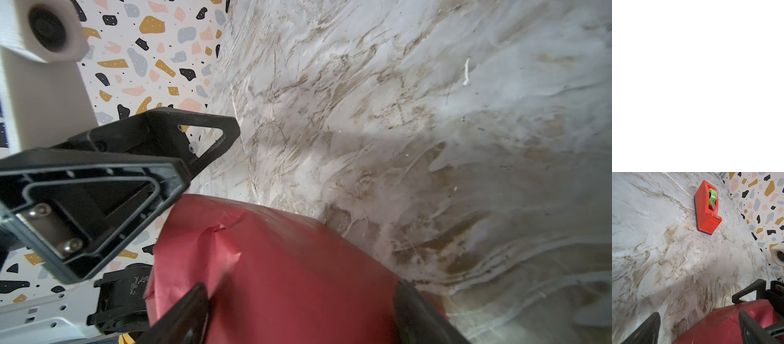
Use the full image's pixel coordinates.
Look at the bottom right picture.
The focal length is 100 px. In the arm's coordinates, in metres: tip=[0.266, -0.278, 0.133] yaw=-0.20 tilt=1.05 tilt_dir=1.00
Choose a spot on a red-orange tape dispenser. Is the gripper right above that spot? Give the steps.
Red-orange tape dispenser: at (707, 209)
Going straight down, the gripper lands at: (664, 317)
Error right in the image ≈ 0.068 m
Error up in the image ≈ 0.275 m
Image right, in the arm's axes = (cos(yaw), sin(yaw)) = (cos(-0.20), sin(-0.20)) = (0.980, -0.199)
Image up, in the arm's axes = (-sin(yaw), cos(yaw)) = (0.199, 0.980)
Move = error right × image right + error up × image up = 0.068 × (0.980, -0.199) + 0.275 × (0.199, 0.980) = (0.121, 0.256) m
Target = tip + move = (0.266, -0.278) + (0.121, 0.256) = (0.387, -0.022) m
Distance to move = √(0.121² + 0.256²) = 0.283 m
Lined up (within 0.02 m)? 0.283 ≥ 0.02, so no
